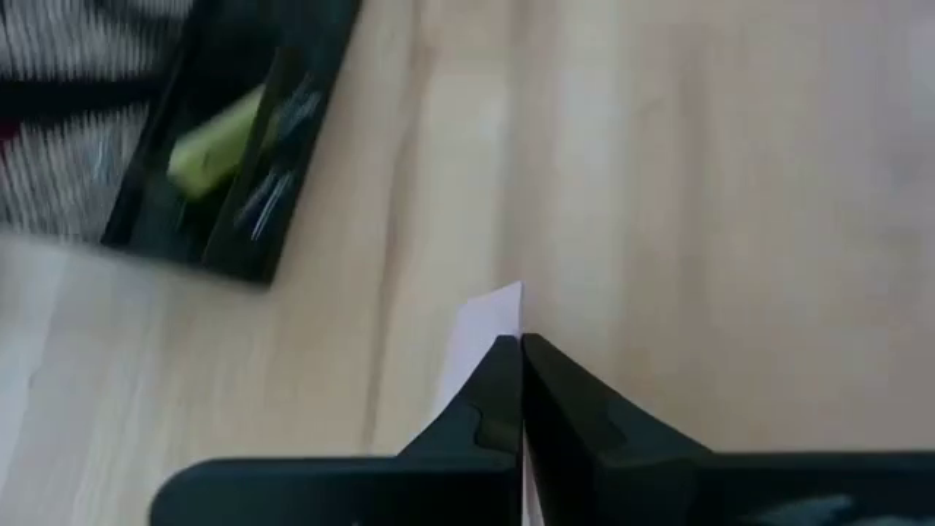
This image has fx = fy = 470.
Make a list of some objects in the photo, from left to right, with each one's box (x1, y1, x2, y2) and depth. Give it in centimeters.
1. black plastic tray: [102, 0, 359, 283], 20.3 cm
2. yellow highlighter: [168, 85, 276, 200], 19.0 cm

